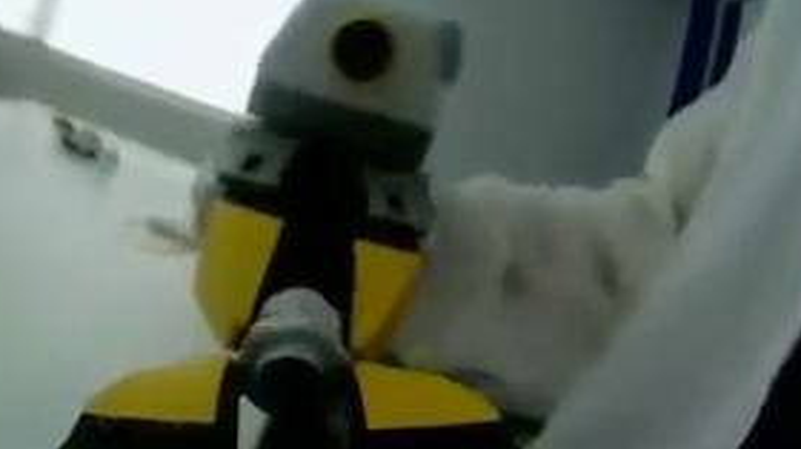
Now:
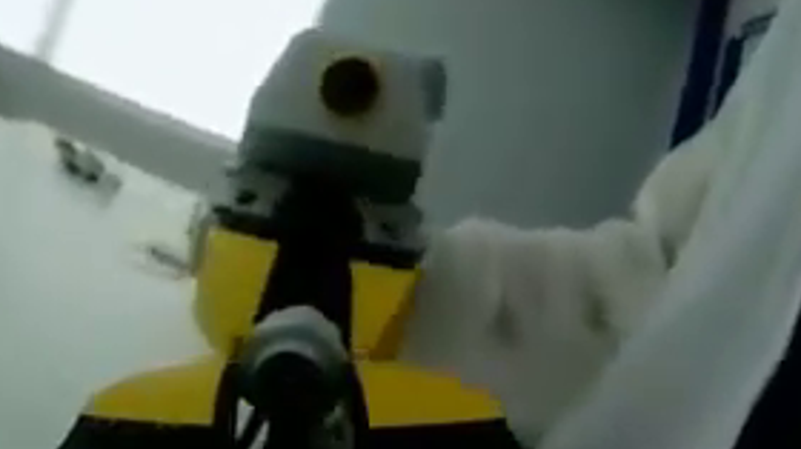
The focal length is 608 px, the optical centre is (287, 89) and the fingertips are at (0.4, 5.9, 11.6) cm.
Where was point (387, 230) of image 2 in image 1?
[393, 203]
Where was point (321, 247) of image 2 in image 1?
[327, 219]
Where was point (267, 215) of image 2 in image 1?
[273, 183]
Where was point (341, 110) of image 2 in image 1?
[353, 74]
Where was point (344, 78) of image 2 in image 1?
[355, 41]
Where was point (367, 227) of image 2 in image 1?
[372, 201]
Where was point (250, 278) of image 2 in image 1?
[253, 255]
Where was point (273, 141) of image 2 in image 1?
[281, 103]
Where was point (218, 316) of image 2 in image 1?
[220, 294]
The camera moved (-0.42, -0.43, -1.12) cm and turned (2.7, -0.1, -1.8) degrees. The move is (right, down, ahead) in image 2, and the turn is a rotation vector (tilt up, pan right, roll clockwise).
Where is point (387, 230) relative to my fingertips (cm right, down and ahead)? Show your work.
Same point in image 1: (393, 203)
Lens distortion: small
Without the rotation = (393, 203) rotated by (-2.7, 0.1, 1.8) degrees = (391, 236)
Shift in y = 236 - 230 = 6 px, too small to triangulate
Depth by eye ≈ 21.7 cm
Right of the camera ≈ 3.7 cm
Down from the camera ≈ 5.2 cm
Offset = (right, down, depth) - fingertips = (3.7, 5.2, 21.7) - (0.4, 5.9, 11.6) = (3.3, -0.7, 10.1) cm
If I closed now, would that point be between the fingertips? no
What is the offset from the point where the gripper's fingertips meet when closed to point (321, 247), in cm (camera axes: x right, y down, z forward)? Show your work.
Same point in image 1: (327, 219)
Lens distortion: small
Without the rotation = (327, 219) rotated by (-2.7, 0.1, 1.8) degrees = (324, 251)
Shift in y = 251 - 247 = 4 px, too small to triangulate
Depth by eye ≈ 23.4 cm
Right of the camera ≈ 1.4 cm
Down from the camera ≈ 6.2 cm
Offset = (right, down, depth) - fingertips = (1.4, 6.2, 23.4) - (0.4, 5.9, 11.6) = (1.0, 0.3, 11.8) cm
If I closed now, would that point be between the fingertips? no
